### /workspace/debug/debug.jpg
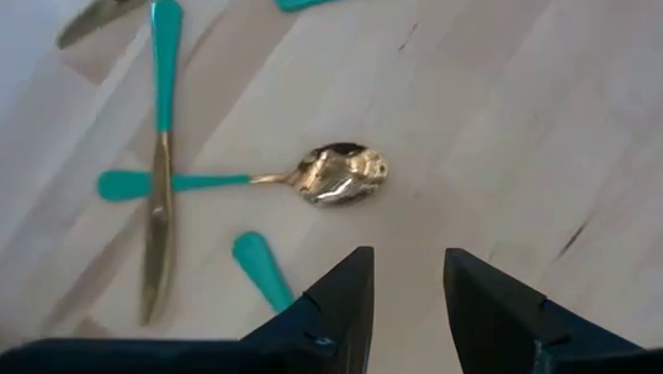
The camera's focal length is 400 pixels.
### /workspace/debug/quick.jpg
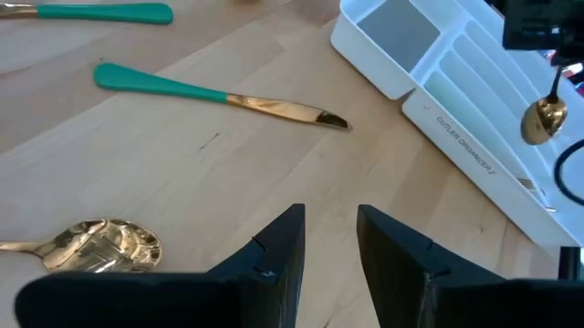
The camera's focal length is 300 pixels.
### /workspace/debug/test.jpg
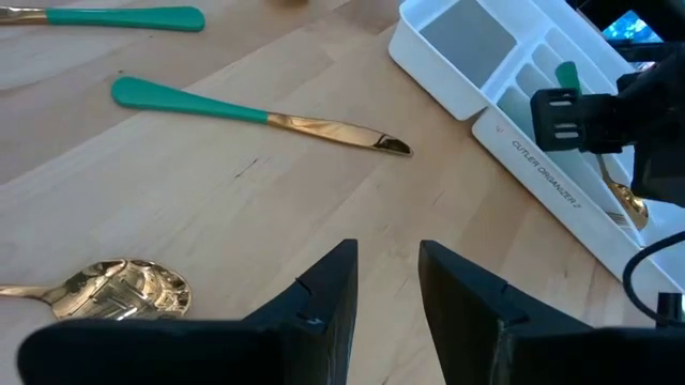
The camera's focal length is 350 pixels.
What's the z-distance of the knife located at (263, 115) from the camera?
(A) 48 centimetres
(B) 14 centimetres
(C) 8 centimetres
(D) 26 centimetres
(D) 26 centimetres
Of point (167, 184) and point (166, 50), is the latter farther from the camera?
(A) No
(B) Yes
(B) Yes
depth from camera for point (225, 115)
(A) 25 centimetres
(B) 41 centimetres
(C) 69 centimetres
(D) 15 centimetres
(A) 25 centimetres
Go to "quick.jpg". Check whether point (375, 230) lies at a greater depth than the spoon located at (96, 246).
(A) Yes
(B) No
(B) No
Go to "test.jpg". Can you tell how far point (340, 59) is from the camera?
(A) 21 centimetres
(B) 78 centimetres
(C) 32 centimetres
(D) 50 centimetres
(C) 32 centimetres
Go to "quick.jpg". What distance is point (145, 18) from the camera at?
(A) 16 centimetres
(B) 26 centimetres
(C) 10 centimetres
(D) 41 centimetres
(B) 26 centimetres
